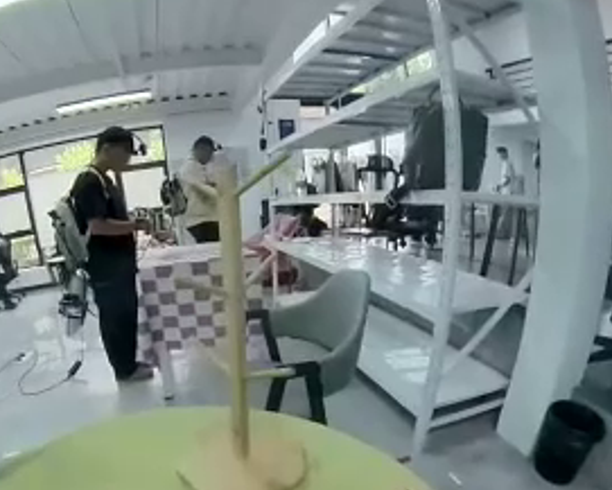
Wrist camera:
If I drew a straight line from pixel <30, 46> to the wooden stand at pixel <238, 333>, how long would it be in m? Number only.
3.84

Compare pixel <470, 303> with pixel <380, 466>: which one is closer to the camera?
pixel <380, 466>

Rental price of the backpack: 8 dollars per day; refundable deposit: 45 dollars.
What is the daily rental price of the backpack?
The daily rental price of the backpack is 8 dollars.

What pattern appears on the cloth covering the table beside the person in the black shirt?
Checkered

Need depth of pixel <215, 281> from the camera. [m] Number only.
1.67

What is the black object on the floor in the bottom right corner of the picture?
It is a waste bin.

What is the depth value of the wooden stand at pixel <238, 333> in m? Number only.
0.34

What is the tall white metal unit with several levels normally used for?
Storing items

